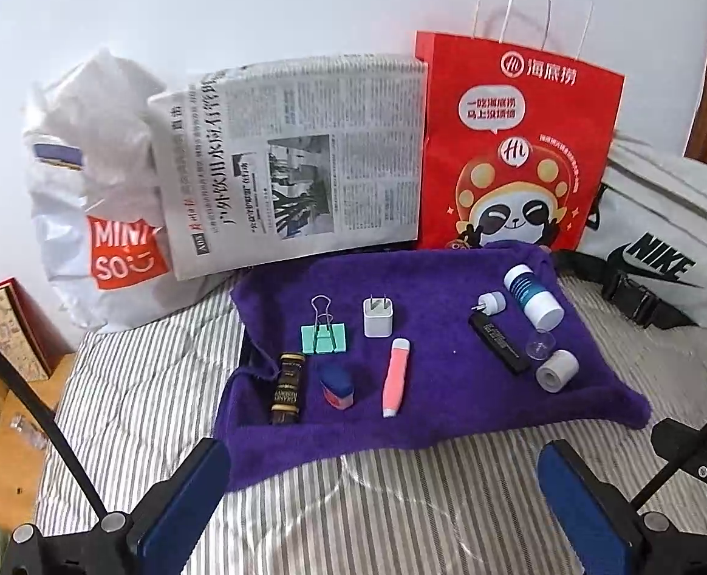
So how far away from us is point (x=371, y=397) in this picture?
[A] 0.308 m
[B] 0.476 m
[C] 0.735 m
A
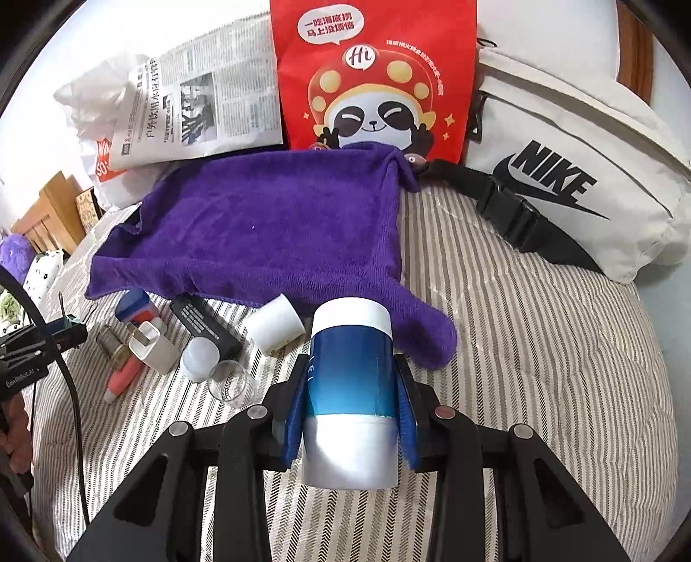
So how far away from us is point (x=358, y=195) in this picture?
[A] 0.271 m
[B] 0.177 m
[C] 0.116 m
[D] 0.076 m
A
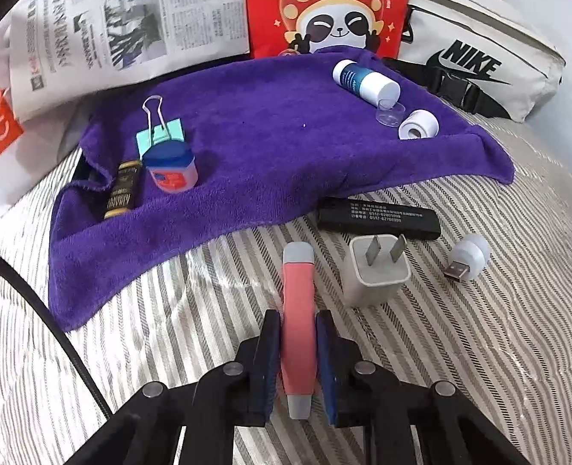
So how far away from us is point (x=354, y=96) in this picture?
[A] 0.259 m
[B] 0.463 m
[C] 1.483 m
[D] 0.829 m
A
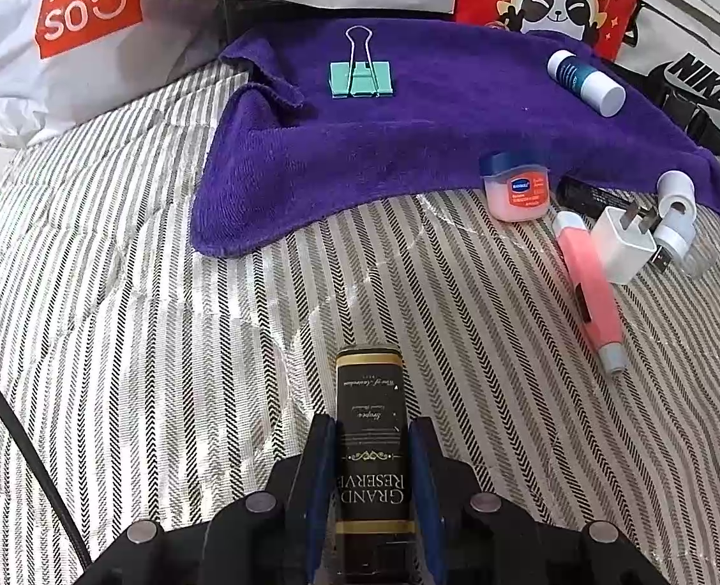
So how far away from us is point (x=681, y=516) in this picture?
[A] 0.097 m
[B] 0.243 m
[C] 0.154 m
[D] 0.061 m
A
